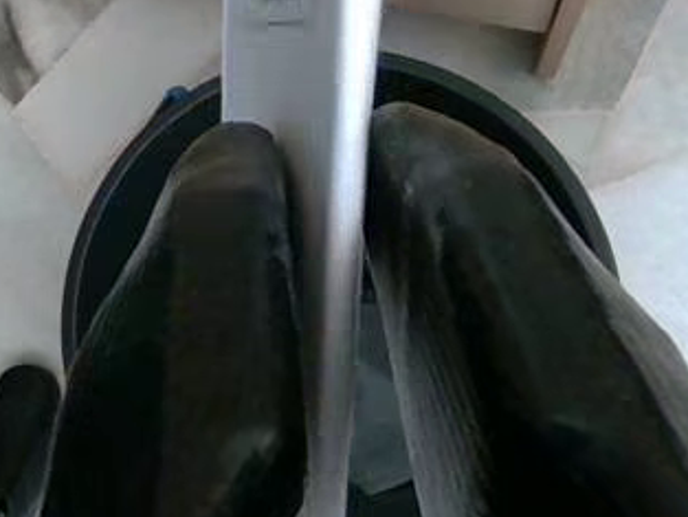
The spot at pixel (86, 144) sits 78.6 cm from the camera.
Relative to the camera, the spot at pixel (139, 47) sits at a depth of 79.2 cm.
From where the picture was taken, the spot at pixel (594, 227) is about 48.6 cm away.
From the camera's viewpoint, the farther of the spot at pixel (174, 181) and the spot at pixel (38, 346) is the spot at pixel (38, 346).
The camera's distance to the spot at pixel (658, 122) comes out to 74.5 cm.
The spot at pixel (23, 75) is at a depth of 80.2 cm.
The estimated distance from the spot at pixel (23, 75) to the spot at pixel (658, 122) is 56.1 cm.
